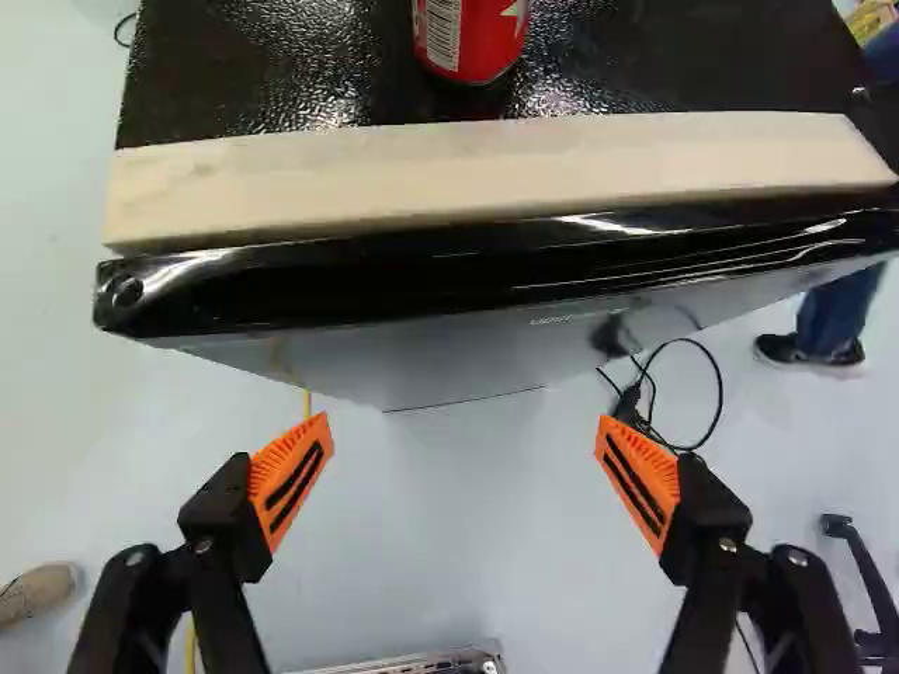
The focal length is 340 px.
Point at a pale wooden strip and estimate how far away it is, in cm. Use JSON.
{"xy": [464, 172], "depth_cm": 16.4}
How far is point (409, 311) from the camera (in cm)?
17.1
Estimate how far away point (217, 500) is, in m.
0.113
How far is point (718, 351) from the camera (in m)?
1.049
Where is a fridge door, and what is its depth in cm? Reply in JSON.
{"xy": [492, 274], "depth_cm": 17.1}
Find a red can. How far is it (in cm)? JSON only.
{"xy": [471, 31], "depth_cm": 14.9}
